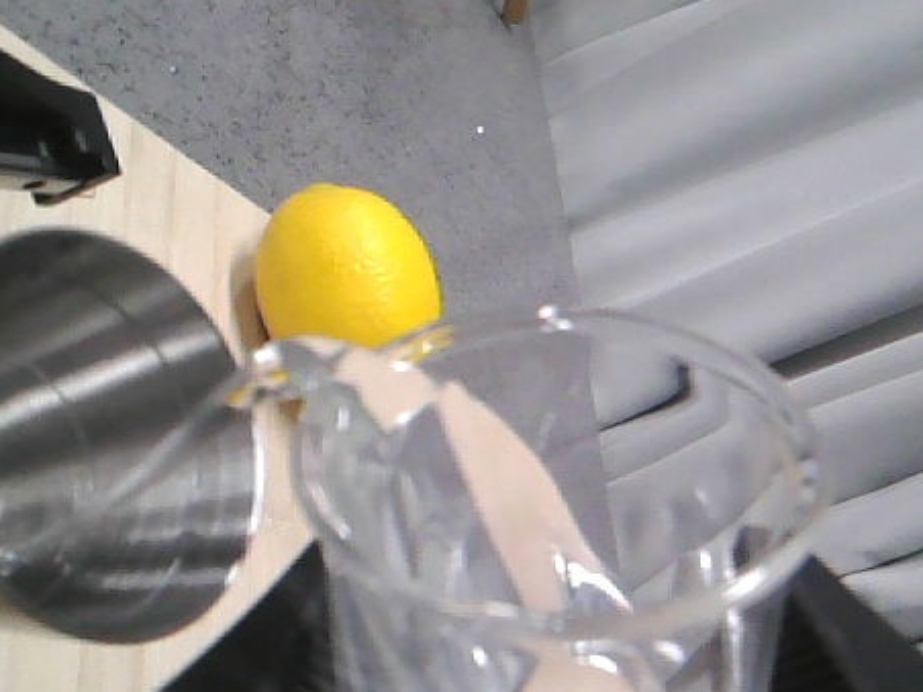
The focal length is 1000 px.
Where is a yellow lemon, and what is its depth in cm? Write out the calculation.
Pixel: (344, 264)
Opposite edges: (256, 264), (433, 264)
Span in the image = 433 - 256 = 177 px
Actual span ≈ 6.3 cm
Distance = focal length * actual span / span in the image = 1000 * 6.3 / 177 = 35.6 cm
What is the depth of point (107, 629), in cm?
11.0
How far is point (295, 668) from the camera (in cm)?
8.6
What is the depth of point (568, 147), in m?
0.86
